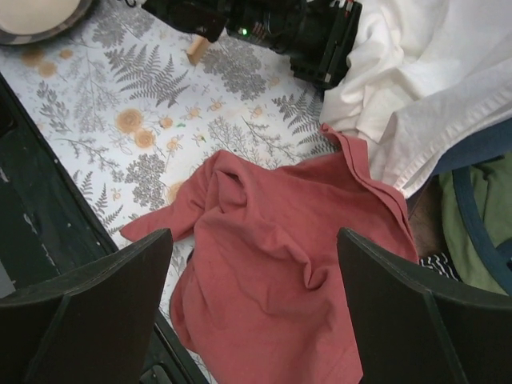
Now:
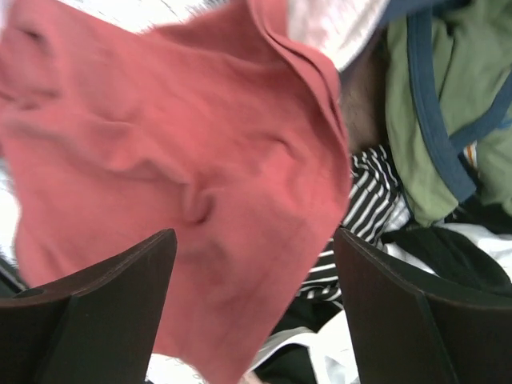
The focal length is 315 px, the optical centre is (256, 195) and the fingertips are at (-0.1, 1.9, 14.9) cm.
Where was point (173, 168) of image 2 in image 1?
[299, 252]
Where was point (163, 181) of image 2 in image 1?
[290, 260]
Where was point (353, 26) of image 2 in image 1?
[415, 174]
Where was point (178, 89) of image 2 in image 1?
[297, 205]
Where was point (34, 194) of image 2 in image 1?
[208, 263]
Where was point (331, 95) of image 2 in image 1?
[403, 214]
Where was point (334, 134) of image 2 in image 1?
[406, 237]
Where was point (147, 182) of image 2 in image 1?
[279, 261]
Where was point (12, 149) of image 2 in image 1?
[201, 235]
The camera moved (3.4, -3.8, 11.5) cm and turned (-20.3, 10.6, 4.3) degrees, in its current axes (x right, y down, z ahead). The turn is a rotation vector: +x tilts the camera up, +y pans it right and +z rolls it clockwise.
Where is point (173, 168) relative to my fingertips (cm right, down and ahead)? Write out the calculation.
Match in image 1: (299, 252)
Lens distortion: small
Without the rotation = (299, 252) rotated by (20.3, -10.6, -4.3) degrees = (240, 138)
Shift in x = 240 − 173 = 67 px
Pixels from centre = 240 − 256 = -16 px
Depth = (focal length × move right − pixels from centre × move ahead) / shift = (315 × 3.4 − (-16) × 11.5) / 67 = (1071 − (-184)) / 67 = 1255 / 67 = 18.7 cm
Right of the camera = (x − centre x) × depth / focal length = (173 − 256) × 18.7 / 315 = -4.9 cm
Down from the camera = (y − centre y) × depth / focal length = (168 − 195) × 18.7 / 315 = -1.6 cm
From the fingertips = (right, down, depth) − fingertips = (-4.9, -1.6, 18.7) − (-0.1, 1.9, 14.9) = (-4.8, -3.5, 3.8) cm
Between the fingers? no
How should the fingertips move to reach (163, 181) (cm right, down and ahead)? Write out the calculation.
Match in image 1: (290, 260)
Lens distortion: small
Without the rotation = (290, 260) rotated by (20.3, -10.6, -4.3) degrees = (231, 146)
Shift in x = 231 − 163 = 68 px
Pixels from centre = 231 − 256 = -25 px
Depth = (focal length × move right − pixels from centre × move ahead) / shift = (315 × 3.4 − (-25) × 11.5) / 68 = (1071 − (-287.5)) / 68 = 1358.5 / 68 = 20.0 cm
Right of the camera = (x − centre x) × depth / focal length = (163 − 256) × 20.0 / 315 = -5.9 cm
Down from the camera = (y − centre y) × depth / focal length = (181 − 195) × 20.0 / 315 = -0.9 cm
From the fingertips = (right, down, depth) − fingertips = (-5.9, -0.9, 20.0) − (-0.1, 1.9, 14.9) = (-5.8, -2.8, 5.1) cm
Between the fingers? no
